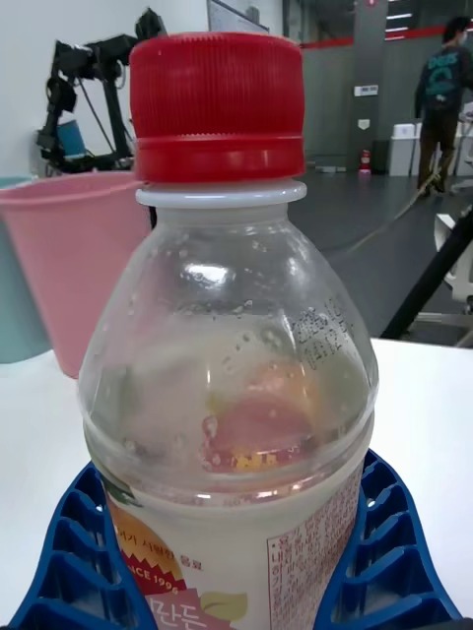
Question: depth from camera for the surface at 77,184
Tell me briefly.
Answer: Estimated at 0.50 m.

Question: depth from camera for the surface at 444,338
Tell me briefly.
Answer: Estimated at 1.79 m.

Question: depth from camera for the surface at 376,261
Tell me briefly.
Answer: Estimated at 2.89 m.

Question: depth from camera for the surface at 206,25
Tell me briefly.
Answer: Estimated at 3.47 m.

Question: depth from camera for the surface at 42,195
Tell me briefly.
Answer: Estimated at 0.48 m.

